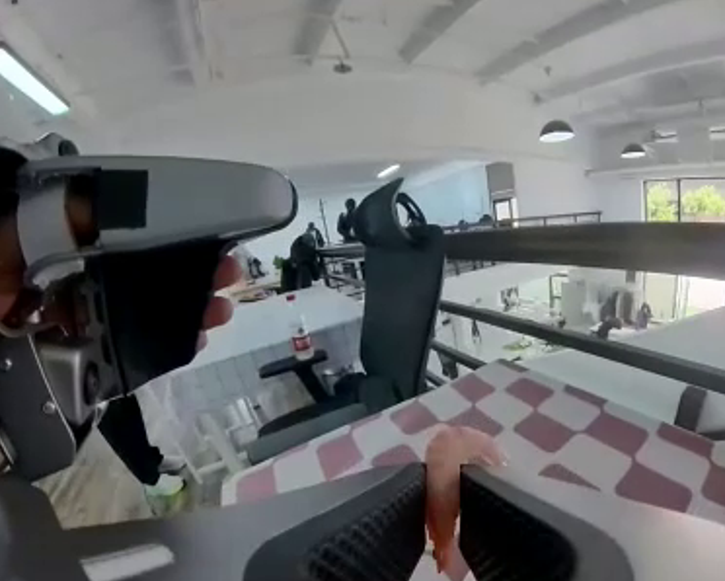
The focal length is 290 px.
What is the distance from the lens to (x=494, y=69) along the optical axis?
3.86m

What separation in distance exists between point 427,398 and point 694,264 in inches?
19.41

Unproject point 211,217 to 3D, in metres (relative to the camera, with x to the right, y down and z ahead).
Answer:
(-0.051, -0.024, 0.099)

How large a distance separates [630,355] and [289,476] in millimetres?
599

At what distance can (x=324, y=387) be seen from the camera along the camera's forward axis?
110.0 cm

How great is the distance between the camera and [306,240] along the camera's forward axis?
2.54 meters

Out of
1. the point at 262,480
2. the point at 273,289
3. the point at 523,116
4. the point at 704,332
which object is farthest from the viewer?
the point at 523,116

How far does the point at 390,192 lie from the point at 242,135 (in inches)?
154.90

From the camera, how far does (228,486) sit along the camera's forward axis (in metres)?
0.41

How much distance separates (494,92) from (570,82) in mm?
1373

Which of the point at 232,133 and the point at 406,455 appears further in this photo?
the point at 232,133

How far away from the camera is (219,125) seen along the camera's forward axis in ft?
11.98

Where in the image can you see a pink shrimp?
[445, 480]

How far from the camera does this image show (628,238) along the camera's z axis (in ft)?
1.07

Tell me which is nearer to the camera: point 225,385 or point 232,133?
point 225,385

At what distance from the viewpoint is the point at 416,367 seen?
656 millimetres

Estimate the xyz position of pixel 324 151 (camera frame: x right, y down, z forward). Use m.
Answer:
(-0.580, -1.919, 4.050)

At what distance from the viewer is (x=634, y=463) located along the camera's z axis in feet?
0.73
